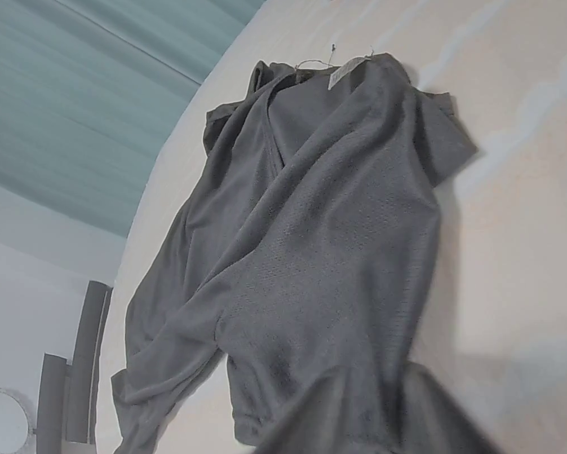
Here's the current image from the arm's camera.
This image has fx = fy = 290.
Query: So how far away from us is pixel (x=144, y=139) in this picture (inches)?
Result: 73
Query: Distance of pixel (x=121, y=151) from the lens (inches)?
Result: 75
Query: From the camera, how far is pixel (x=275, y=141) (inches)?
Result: 9
